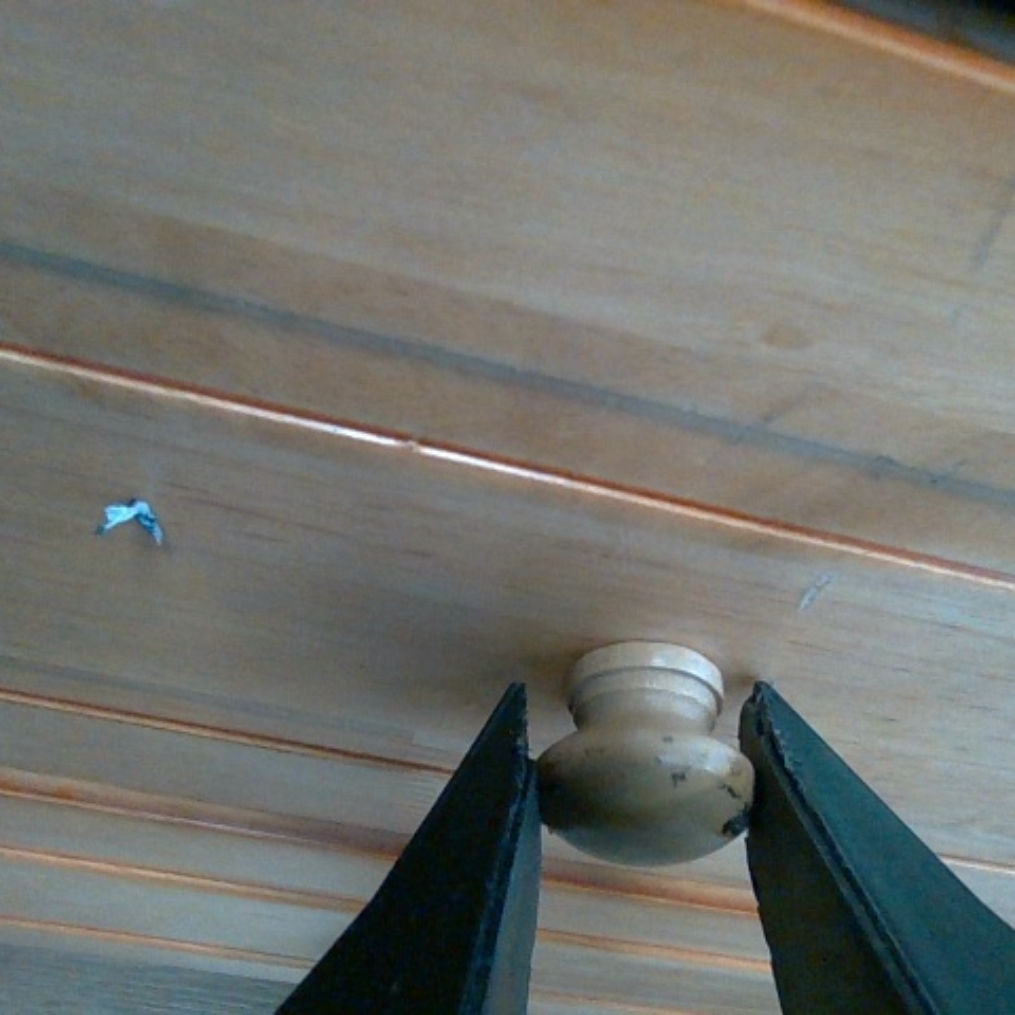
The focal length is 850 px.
(1) How wide is the round pale knob where the fingers would close on it? Reply in plain English.
Solution: Just about 20 mm.
(2) The round pale knob is how far from the camera? Reply in plain English.
Solution: About 82 mm from the camera.
